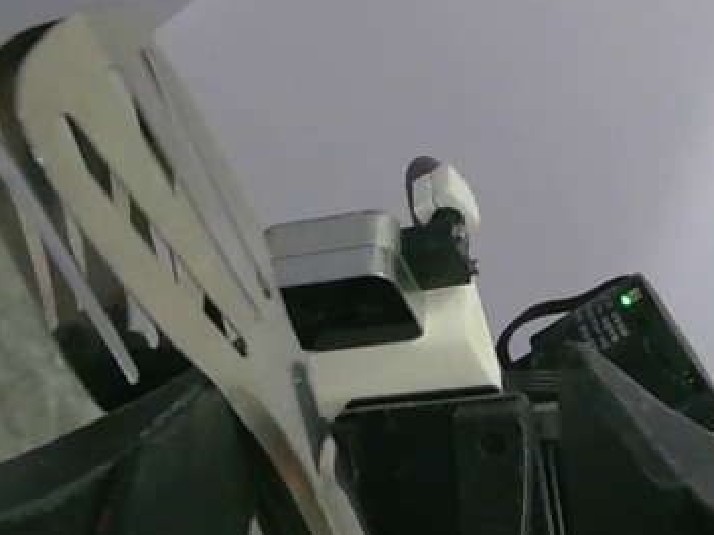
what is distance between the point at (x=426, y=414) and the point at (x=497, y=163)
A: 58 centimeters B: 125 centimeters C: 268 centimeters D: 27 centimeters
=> A
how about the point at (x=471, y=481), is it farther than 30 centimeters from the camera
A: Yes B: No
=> B
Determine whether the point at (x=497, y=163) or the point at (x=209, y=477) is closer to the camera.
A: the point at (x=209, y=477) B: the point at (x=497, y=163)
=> A
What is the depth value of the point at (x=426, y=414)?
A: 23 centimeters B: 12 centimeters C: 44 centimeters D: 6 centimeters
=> A
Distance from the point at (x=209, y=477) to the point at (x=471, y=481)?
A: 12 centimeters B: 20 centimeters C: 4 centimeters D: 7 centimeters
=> A
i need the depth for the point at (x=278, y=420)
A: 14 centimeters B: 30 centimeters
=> A
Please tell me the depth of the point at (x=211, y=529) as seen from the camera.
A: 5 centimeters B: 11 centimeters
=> B
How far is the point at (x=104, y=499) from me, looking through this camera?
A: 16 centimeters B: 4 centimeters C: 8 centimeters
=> C
